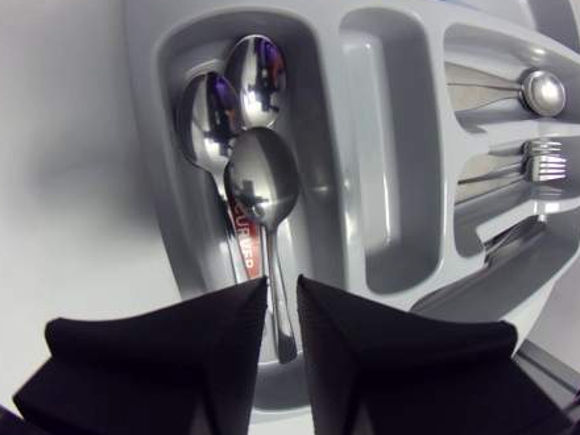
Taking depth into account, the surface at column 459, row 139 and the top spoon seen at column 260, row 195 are 92 millimetres apart.
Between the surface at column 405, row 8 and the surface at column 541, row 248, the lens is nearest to the surface at column 405, row 8.
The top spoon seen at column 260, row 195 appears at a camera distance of 114 millimetres.
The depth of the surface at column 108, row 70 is 104 millimetres.
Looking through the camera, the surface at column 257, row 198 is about 115 millimetres away.
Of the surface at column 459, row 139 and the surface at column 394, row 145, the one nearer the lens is the surface at column 459, row 139.
